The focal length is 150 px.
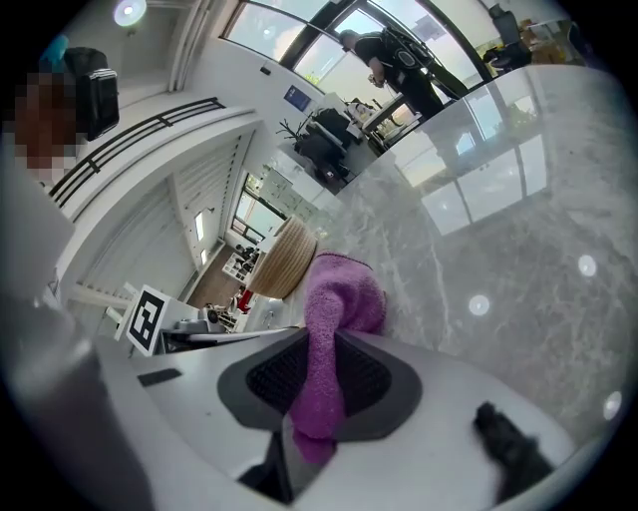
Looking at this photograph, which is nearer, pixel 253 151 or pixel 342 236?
pixel 342 236

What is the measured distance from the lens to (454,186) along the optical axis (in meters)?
0.14

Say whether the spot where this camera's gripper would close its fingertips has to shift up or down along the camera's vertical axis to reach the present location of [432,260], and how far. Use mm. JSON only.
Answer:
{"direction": "up", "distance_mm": 49}

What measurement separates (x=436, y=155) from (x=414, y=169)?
46 millimetres

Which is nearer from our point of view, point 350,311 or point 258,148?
point 350,311

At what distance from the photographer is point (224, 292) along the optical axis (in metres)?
4.43

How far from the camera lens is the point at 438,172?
0.17 m

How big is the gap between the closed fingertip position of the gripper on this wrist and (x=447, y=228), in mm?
155

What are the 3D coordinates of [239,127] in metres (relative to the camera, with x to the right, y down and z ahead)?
(-1.405, -2.209, 1.907)

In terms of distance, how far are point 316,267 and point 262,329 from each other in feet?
1.06

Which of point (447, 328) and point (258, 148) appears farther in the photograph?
point (258, 148)

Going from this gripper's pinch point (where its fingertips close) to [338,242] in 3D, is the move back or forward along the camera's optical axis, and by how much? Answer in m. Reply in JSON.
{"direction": "forward", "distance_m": 0.189}

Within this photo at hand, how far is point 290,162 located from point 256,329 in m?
2.92

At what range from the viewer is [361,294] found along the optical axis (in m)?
0.11

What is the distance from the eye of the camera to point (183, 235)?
2776mm

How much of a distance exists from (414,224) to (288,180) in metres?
3.16

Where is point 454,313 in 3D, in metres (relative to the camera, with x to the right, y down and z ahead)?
(0.093, 0.040, 0.083)

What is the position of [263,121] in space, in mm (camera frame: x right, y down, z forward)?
(-1162, -2692, 2283)

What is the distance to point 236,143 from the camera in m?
2.62

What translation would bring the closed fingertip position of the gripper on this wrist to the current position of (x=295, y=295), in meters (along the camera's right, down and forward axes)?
(-0.049, 0.029, 0.202)

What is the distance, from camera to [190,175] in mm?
1996

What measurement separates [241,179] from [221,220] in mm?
1940

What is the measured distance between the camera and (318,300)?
0.10m

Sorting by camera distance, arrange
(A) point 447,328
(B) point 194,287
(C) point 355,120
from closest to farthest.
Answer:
(A) point 447,328 < (C) point 355,120 < (B) point 194,287

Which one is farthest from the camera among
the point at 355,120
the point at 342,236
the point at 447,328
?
the point at 355,120

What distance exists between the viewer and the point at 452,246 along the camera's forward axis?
110 millimetres

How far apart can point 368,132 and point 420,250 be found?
7.140 ft
